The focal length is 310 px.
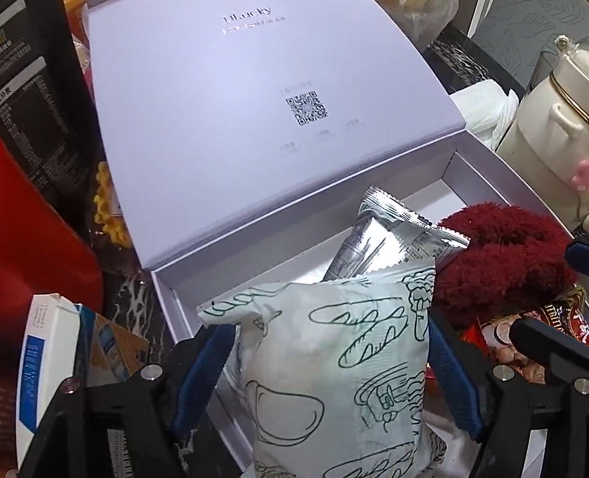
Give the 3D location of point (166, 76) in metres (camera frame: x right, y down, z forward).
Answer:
(-0.077, -0.092, 0.148)

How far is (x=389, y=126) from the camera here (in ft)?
0.54

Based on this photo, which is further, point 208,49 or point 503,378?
point 208,49

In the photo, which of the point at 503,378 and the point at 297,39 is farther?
the point at 297,39

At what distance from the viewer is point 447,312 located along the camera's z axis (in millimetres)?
144

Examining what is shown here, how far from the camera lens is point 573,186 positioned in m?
0.13

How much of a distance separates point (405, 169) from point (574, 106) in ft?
0.40

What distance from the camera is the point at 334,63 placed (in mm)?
167

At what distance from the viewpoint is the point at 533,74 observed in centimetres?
19.2

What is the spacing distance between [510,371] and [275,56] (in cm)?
19.2

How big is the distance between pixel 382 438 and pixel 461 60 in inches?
19.45

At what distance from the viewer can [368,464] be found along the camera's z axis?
0.237 feet

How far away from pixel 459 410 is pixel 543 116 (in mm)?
177

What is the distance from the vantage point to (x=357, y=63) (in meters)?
0.17

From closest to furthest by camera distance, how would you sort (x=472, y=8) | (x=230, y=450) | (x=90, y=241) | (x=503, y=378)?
(x=503, y=378) → (x=230, y=450) → (x=90, y=241) → (x=472, y=8)

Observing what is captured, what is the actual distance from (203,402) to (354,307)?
55 mm

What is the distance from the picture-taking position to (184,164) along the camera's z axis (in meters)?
0.14

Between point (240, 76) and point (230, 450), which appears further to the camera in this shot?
point (240, 76)

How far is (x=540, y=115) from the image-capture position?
0.437 feet

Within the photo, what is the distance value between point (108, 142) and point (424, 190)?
218 mm

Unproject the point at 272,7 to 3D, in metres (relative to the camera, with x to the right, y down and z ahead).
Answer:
(-0.020, -0.161, 0.168)

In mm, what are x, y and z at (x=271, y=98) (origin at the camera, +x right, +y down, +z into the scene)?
(-14, -77, 155)

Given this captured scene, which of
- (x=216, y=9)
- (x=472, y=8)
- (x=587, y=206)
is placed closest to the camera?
(x=587, y=206)
